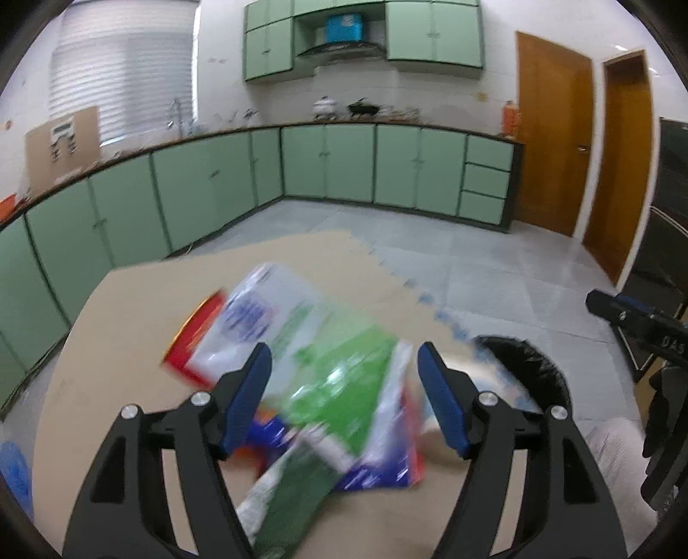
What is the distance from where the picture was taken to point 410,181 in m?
2.03

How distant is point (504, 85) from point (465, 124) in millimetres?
621

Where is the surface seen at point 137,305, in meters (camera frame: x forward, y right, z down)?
(0.329, -0.339, 0.037)

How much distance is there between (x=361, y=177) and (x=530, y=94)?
1933 mm

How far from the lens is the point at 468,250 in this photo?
1631mm

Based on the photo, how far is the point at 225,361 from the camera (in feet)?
0.55

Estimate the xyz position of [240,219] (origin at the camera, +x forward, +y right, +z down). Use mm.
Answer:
(2071, -902, -545)

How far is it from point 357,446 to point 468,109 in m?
2.73

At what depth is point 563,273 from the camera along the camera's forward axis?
1.41 meters

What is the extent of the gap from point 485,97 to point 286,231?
2223 mm

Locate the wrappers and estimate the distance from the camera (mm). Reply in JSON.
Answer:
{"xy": [327, 379], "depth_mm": 195}

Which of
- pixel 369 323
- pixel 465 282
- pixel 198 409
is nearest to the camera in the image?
pixel 198 409

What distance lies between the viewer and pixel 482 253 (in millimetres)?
1593

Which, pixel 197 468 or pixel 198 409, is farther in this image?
pixel 198 409

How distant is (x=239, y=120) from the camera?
7.357 ft

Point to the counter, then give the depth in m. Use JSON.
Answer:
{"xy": [129, 336], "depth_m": 0.273}

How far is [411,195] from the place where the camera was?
6.866 ft

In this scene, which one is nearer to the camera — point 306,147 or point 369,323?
point 369,323

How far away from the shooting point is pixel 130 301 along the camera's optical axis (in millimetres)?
338
